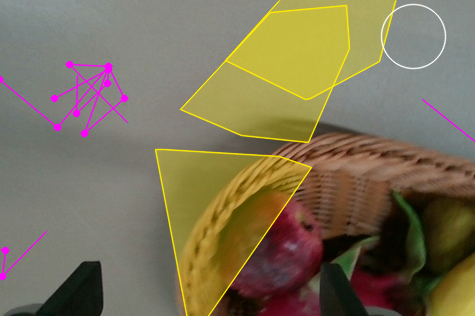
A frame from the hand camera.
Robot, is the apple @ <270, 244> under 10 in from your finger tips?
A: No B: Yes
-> B
